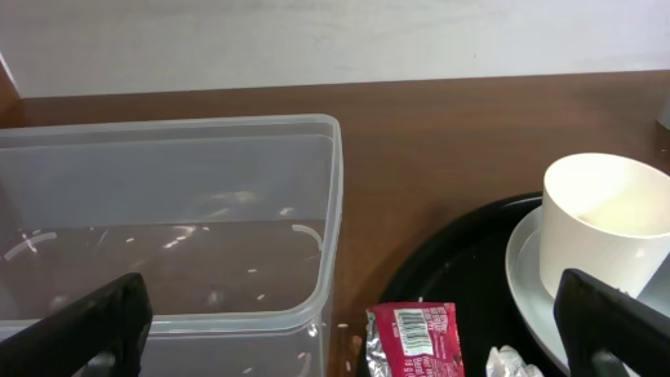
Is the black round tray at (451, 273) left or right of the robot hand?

right

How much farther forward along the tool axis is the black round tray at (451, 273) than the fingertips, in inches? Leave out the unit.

6.6

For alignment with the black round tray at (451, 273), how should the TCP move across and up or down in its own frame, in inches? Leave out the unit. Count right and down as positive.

2.8, 5.9

